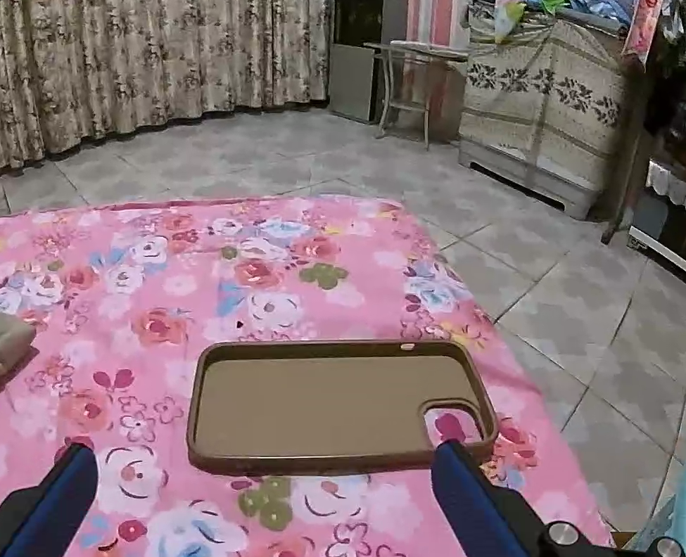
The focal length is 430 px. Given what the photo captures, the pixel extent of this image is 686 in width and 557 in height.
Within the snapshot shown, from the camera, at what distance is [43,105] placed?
65.99 inches

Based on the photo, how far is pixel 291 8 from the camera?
7.817 ft

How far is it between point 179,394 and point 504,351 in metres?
0.193

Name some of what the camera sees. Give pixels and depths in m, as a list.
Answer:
- brown phone case [331,406]: 0.204 m

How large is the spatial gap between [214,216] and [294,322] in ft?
0.512

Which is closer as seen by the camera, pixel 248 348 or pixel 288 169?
pixel 248 348

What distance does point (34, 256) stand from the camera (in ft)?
0.946

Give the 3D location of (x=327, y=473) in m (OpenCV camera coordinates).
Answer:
(-0.005, 0.084, 0.175)

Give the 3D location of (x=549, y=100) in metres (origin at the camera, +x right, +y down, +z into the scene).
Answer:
(0.936, -0.783, 1.646)

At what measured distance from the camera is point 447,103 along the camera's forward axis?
7.697ft

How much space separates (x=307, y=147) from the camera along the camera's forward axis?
209.0 cm

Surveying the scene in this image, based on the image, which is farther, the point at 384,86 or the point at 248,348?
the point at 384,86

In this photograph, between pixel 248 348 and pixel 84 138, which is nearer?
pixel 248 348

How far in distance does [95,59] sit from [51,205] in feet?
3.108

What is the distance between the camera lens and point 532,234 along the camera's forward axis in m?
1.559

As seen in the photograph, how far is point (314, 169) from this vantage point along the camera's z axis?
71.79 inches

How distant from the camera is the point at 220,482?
16.4 cm

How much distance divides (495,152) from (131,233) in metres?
1.963
